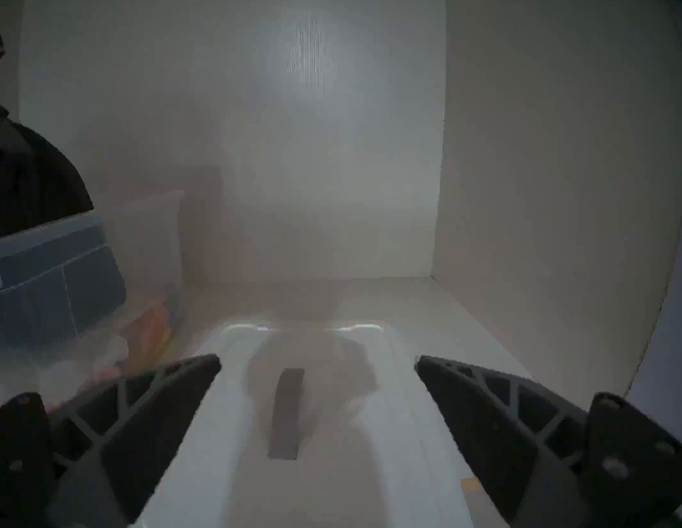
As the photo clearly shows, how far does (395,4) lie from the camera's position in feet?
1.836

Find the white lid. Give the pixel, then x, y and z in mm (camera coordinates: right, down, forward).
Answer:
(317, 491), at (-18, 186, 232)

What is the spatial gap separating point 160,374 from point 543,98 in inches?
18.49

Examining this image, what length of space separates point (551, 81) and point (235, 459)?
0.533 meters

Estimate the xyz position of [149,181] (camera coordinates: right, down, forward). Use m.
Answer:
(-0.416, -0.182, 0.630)

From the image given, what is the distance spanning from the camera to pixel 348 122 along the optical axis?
63.1 centimetres

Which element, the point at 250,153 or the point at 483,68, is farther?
the point at 250,153

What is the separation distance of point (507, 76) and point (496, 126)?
0.241 feet

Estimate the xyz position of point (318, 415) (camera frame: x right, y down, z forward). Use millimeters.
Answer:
(-22, 159, 313)

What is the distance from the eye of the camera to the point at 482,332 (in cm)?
50.4

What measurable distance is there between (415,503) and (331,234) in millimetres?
552

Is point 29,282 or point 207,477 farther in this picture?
point 207,477

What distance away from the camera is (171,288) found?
46.6cm

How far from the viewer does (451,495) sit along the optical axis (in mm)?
230

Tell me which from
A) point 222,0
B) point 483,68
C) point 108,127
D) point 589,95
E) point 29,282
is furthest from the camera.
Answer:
point 108,127

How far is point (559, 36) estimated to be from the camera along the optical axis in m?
0.301

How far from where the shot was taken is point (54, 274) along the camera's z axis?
220 millimetres

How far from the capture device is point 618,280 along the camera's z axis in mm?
269
